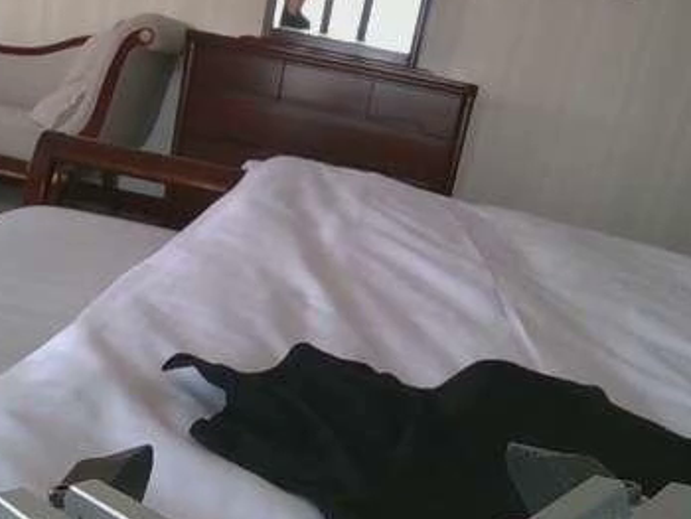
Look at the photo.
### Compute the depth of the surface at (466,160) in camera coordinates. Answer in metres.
3.639 metres

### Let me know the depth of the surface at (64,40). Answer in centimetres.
355.1 centimetres

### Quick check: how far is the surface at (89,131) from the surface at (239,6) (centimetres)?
101.0 centimetres

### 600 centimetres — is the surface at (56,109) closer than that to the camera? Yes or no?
Yes

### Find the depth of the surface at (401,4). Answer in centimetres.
345.4 centimetres

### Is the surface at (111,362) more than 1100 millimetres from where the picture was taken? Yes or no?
No

